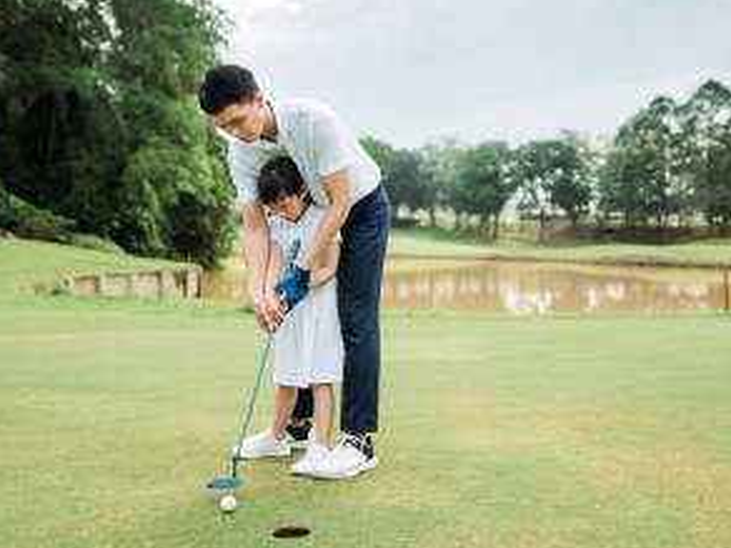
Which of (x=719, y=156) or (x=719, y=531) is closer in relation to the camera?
(x=719, y=531)

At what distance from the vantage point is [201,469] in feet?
12.0

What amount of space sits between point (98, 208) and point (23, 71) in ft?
20.7

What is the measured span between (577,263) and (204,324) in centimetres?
3615

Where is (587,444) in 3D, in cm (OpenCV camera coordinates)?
(127, 96, 389)

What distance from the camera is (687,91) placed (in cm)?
6835

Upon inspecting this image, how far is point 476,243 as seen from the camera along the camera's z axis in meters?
78.3

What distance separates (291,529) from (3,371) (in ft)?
16.3

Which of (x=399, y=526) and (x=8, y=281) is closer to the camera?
(x=399, y=526)

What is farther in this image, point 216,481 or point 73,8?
point 73,8

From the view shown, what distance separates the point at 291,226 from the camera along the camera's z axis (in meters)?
3.91

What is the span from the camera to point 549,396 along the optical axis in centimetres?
534

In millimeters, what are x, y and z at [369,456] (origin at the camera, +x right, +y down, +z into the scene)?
(35, 937, 3672)

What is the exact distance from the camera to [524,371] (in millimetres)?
6589

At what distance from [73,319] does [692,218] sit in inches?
2755

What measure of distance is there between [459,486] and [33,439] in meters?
2.55

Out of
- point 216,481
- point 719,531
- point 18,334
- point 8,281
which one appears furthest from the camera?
point 8,281

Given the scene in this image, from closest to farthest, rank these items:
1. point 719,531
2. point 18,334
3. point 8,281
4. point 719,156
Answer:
point 719,531, point 18,334, point 8,281, point 719,156

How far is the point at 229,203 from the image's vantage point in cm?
3478

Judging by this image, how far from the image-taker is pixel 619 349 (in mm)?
8096

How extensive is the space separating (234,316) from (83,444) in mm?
10284

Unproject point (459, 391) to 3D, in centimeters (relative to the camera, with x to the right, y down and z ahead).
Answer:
(79, 95, 569)

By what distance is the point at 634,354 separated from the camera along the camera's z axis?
758 cm
